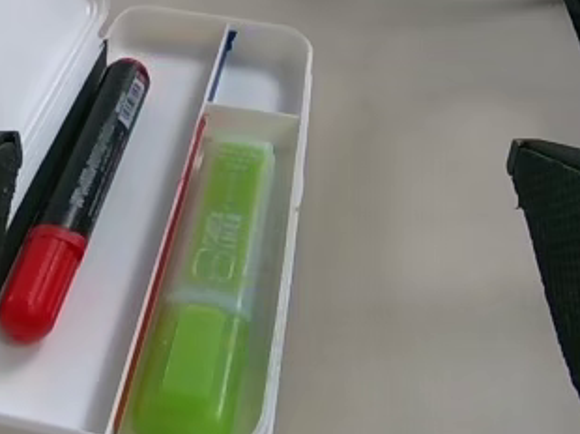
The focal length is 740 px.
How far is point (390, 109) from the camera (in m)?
0.296
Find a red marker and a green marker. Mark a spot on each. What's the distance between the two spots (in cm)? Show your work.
Red marker: pixel (55, 247), depth ≈ 21.3 cm
Green marker: pixel (195, 350), depth ≈ 18.4 cm
Offset in the image plane ≈ 4.6 cm
Depth offset = 21.3 - 18.4 = 2.9 cm
Distance = √(offset in the image plane² + depth offset²) = √(4.6² + 2.9²) = 5.4 cm
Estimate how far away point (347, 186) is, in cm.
26.2
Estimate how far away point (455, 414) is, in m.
0.196
